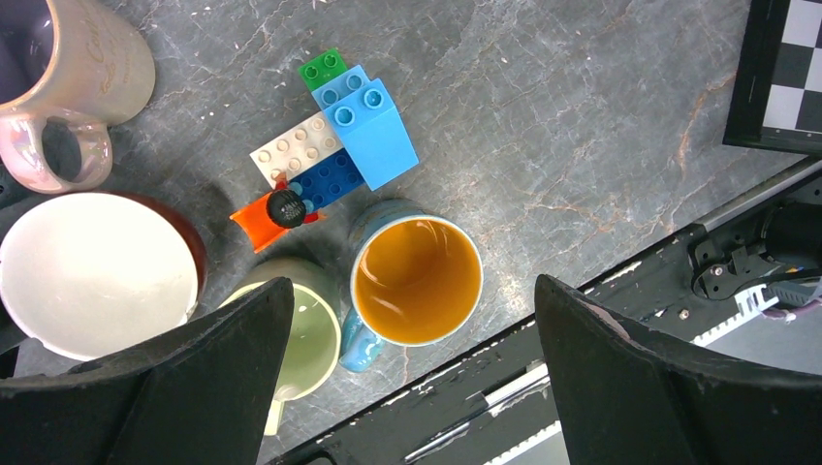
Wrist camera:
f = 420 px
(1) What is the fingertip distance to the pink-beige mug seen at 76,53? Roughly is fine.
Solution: 22 cm
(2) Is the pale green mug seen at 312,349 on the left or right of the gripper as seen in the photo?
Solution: left
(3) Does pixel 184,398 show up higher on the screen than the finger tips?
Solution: no
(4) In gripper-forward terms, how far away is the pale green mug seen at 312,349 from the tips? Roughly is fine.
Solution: 6 cm
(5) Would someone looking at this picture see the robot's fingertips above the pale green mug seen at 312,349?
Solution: yes
